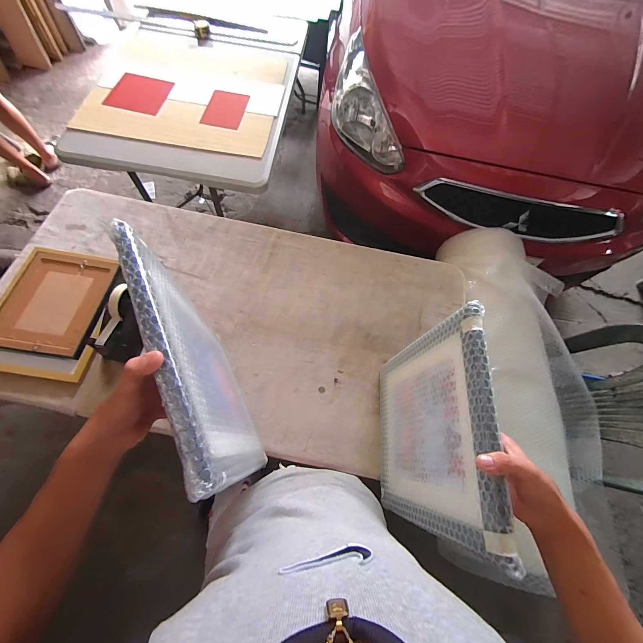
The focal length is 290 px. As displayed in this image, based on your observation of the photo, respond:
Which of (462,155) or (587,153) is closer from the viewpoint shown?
(462,155)

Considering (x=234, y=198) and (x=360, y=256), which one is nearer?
(x=360, y=256)

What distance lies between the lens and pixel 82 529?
29.9 centimetres

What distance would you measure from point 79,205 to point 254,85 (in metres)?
0.82

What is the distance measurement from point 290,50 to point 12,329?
1500mm

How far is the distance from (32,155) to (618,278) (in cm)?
376.4

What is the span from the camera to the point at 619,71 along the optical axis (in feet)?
4.09

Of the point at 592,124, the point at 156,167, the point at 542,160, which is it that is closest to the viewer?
the point at 156,167

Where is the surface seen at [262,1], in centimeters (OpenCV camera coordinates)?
(-29.0, -157.2, 143.9)

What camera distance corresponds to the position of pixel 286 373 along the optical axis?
0.72 m

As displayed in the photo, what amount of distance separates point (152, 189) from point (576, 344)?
2344 millimetres

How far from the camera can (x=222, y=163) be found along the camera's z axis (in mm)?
1032

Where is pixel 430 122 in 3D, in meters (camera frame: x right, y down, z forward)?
(0.397, -0.724, 1.064)

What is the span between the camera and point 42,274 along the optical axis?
2.466 feet

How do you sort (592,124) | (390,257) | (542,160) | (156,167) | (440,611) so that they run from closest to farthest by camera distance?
(440,611), (390,257), (156,167), (592,124), (542,160)

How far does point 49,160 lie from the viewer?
6.249 feet

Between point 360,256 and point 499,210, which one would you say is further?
point 499,210

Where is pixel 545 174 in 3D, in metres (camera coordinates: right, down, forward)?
(1.148, -0.755, 1.499)

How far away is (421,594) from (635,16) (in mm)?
2104

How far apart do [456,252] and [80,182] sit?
7.387 ft

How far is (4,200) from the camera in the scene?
1782 millimetres

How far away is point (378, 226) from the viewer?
1457 mm

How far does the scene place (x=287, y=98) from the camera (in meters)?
1.16
